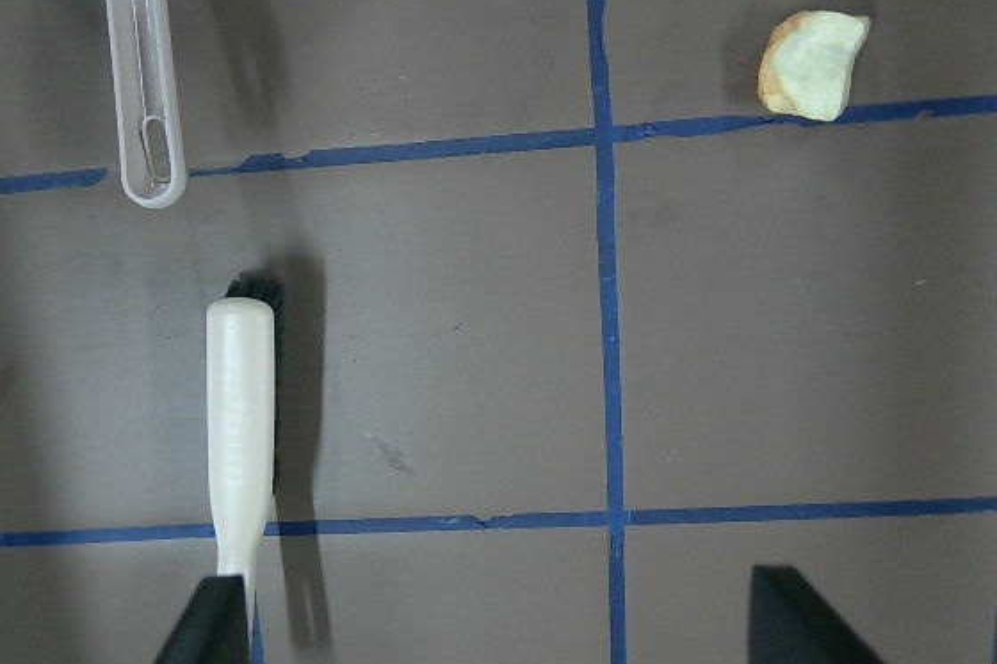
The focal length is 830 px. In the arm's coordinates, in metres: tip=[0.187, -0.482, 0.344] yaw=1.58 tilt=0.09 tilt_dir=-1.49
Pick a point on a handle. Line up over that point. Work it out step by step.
Handle: pixel (152, 162)
Where the gripper would land: (504, 318)
Error right in the image ≈ -0.184 m
Error up in the image ≈ 0.096 m
Image right, in the arm's axes = (cos(yaw), sin(yaw)) = (cos(1.58), sin(1.58)) = (-0.009, 1.000)
Image up, in the arm's axes = (-sin(yaw), cos(yaw)) = (-1.000, -0.009)
Move = error right * image right + error up * image up = -0.184 * (-0.009, 1.000) + 0.096 * (-1.000, -0.009) = (-0.094, -0.185) m
Goal = tip + move = (0.187, -0.482) + (-0.094, -0.185) = (0.093, -0.667) m
Length of the move = sqrt((-0.094)^2 + (-0.185)^2) = 0.208 m
Lined up before the move (within 0.02 m)? 0.208 >= 0.02, so no
